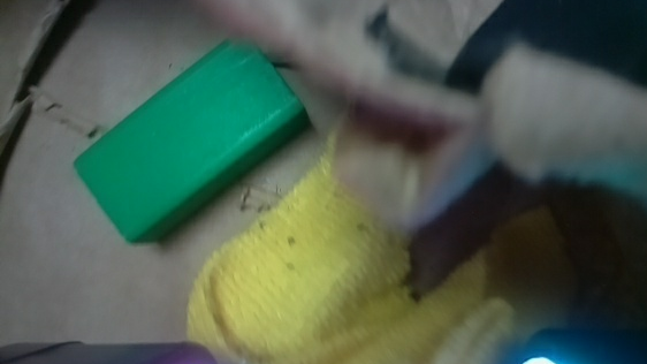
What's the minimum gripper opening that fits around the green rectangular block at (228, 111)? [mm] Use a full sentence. Edge to edge, the green rectangular block at (228, 111) spans 30 mm.
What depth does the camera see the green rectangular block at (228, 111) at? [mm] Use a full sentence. The z-distance from the camera to the green rectangular block at (228, 111) is 100 mm.
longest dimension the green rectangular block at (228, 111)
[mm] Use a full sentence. The span of the green rectangular block at (228, 111) along its longest direction is 59 mm.
